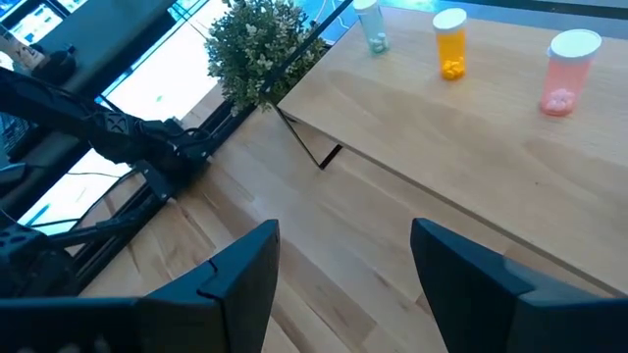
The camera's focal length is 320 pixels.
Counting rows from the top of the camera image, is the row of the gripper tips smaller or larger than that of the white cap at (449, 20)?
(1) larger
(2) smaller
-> (1) larger
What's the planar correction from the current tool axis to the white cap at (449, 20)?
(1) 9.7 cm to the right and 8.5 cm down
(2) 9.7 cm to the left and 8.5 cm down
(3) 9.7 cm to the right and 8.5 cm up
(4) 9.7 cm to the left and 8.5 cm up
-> (3) 9.7 cm to the right and 8.5 cm up
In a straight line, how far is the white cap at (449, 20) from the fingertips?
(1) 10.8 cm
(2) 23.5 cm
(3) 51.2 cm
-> (2) 23.5 cm
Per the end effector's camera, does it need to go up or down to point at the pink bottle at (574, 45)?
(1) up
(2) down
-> (1) up
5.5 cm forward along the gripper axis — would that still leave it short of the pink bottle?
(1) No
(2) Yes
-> (2) Yes
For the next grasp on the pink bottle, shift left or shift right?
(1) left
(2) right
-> (2) right
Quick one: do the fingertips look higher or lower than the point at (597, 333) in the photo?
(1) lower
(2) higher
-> (2) higher
